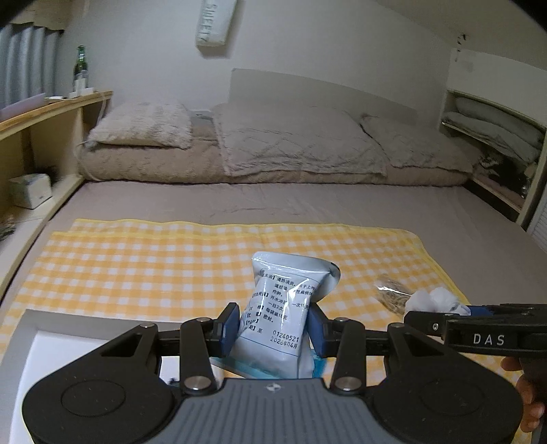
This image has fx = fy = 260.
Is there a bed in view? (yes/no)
Yes
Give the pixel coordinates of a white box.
[68, 342]
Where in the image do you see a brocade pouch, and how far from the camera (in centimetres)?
No brocade pouch visible
